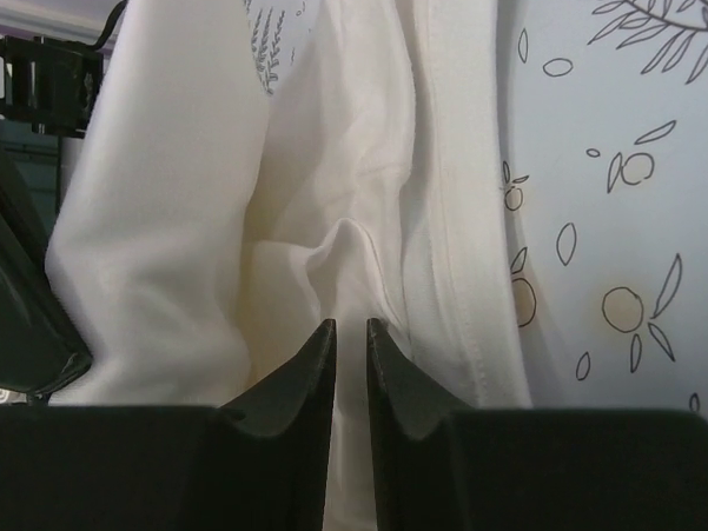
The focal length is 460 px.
What's the z-distance of point (124,310) from the camera in cm? Tell me briefly.

10.1 cm or so.

how far apart point (388,380) and point (20,135)
(in cm) Tell me briefly.

Just about 284.8 cm.

camera to point (20,135) distance pls
(in cm) Tell me briefly.

Looks like 229.8 cm.

